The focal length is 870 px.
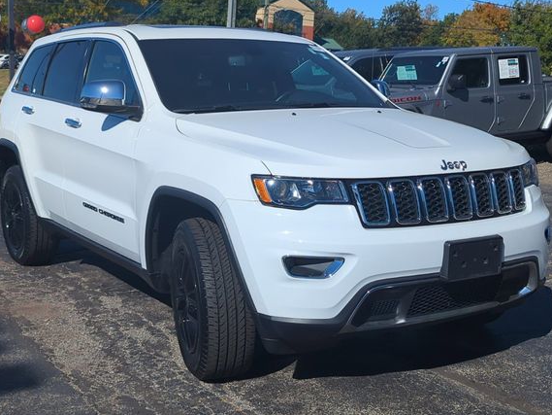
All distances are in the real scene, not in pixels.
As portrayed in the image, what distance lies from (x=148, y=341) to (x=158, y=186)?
3.34 ft

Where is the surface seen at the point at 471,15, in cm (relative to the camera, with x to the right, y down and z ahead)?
(1741, -1706, 7774)

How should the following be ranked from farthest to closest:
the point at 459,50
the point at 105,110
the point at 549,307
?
the point at 459,50
the point at 549,307
the point at 105,110

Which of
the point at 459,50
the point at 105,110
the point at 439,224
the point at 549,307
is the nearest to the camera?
the point at 439,224

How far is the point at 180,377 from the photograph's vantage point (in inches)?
177

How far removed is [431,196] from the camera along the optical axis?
13.2 feet

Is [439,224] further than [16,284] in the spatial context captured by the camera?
No

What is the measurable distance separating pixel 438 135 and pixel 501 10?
253 ft

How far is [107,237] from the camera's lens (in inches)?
208

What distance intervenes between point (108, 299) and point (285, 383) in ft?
6.36

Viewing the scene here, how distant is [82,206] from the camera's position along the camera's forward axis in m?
5.55

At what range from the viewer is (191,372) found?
448 centimetres

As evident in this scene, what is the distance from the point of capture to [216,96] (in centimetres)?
511

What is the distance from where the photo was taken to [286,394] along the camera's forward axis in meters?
4.30

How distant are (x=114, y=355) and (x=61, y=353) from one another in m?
0.30

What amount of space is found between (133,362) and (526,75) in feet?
33.7

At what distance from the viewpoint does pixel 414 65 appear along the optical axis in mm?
13046

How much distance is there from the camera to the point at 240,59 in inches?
213

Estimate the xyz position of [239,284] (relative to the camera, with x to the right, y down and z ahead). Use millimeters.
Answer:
(-171, 356, 4060)

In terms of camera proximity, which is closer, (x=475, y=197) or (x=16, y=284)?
(x=475, y=197)

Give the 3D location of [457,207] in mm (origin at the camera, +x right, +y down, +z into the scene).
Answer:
(851, 0, 4100)

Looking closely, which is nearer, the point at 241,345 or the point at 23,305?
the point at 241,345

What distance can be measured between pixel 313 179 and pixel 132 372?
1.53 metres
